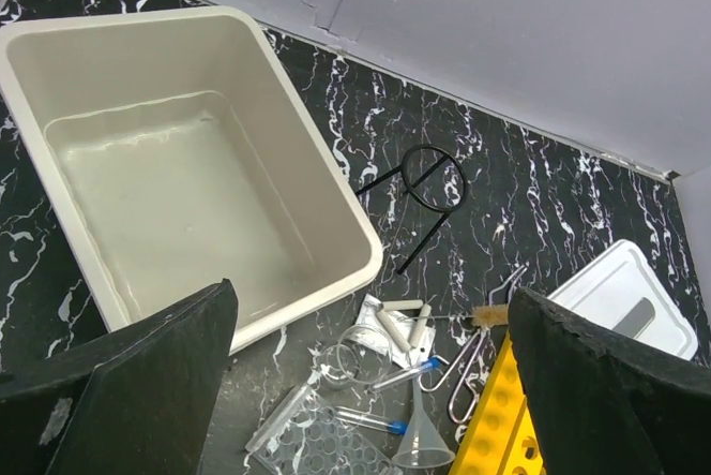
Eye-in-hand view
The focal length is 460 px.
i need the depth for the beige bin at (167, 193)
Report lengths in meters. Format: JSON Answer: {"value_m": 0.483}
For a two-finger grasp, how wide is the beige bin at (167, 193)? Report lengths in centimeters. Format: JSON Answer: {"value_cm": 21.5}
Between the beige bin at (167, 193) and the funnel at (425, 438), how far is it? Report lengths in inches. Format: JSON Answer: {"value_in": 14.8}
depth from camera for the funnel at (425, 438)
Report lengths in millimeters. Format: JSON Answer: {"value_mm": 492}
